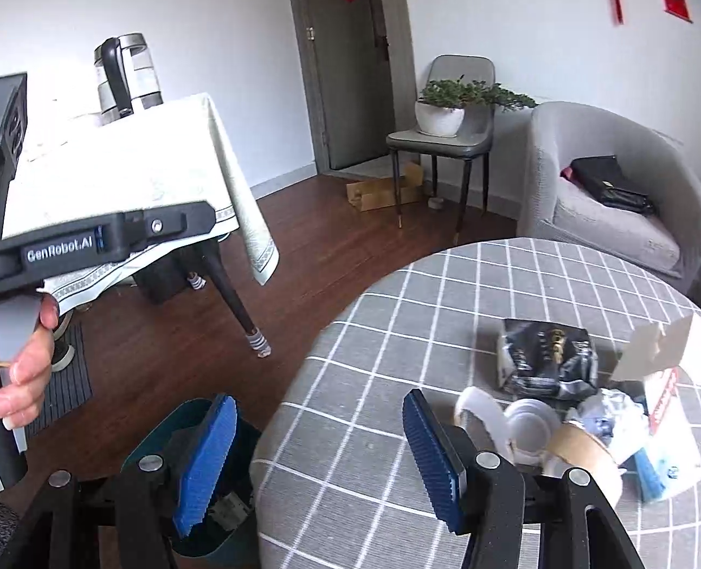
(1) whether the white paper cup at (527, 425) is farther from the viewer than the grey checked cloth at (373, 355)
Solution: no
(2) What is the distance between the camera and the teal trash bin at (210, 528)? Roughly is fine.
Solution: That's 0.51 metres.
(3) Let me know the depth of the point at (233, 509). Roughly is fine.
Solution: It's roughly 0.55 metres from the lens.
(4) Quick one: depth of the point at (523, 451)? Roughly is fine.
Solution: Somewhere near 0.15 metres.
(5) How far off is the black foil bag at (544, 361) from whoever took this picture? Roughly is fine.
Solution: Approximately 0.18 metres.
